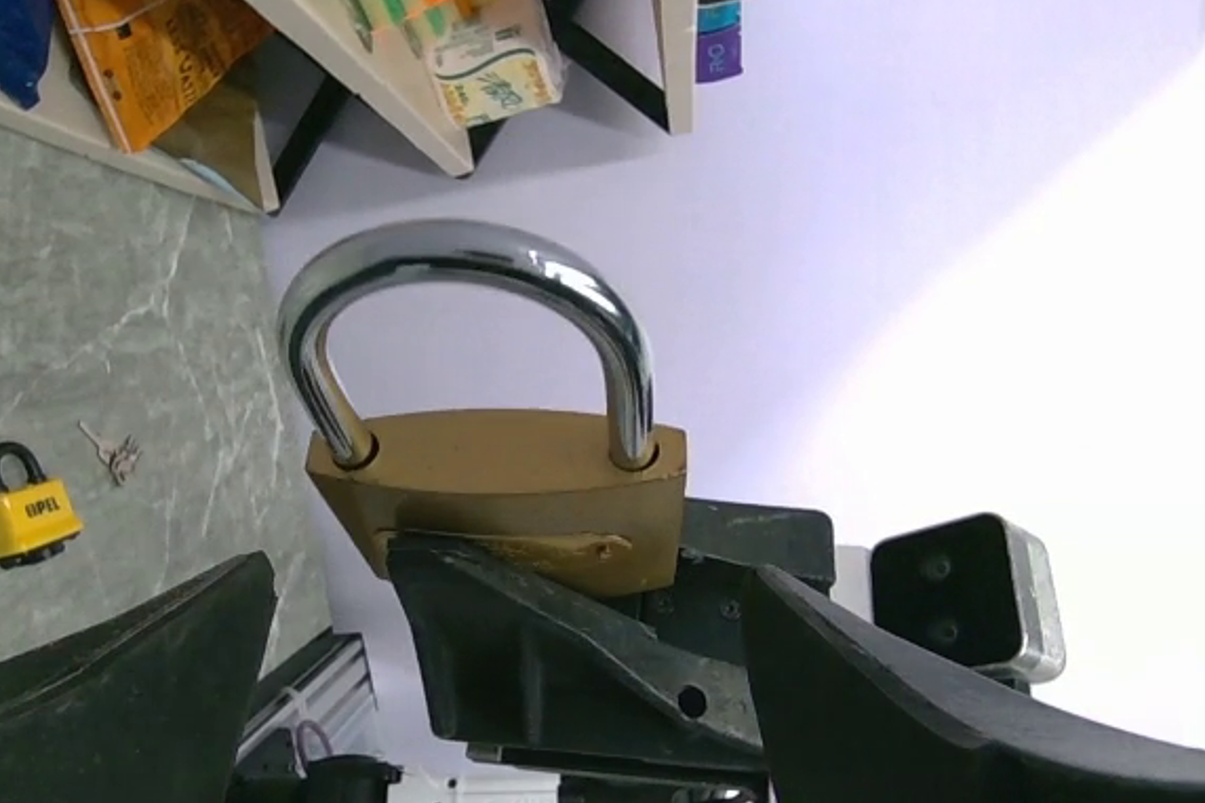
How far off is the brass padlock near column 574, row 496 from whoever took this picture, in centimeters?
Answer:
14.0 cm
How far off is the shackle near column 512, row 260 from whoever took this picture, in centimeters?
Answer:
10.2 cm
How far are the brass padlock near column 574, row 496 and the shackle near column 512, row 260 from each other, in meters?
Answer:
0.049 m
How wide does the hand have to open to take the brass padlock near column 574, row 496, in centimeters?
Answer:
5.4 cm
